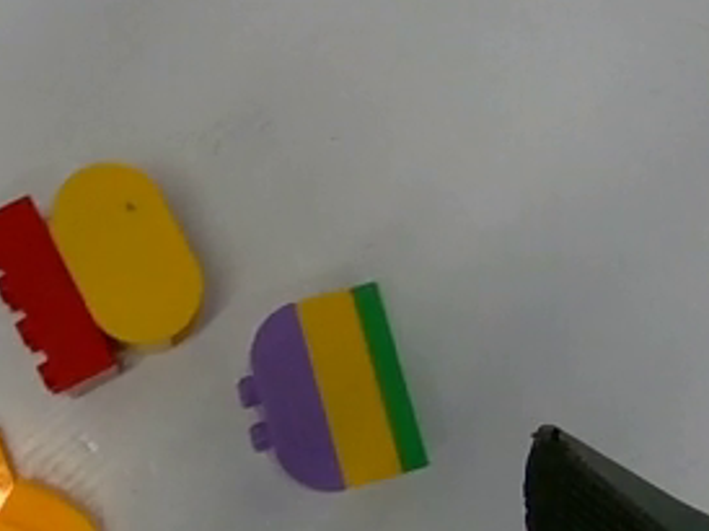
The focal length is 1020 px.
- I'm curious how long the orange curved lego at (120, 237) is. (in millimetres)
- 65 mm
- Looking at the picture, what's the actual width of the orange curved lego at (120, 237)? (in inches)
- 1.5 in
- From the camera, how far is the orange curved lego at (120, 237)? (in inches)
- 13.2 in
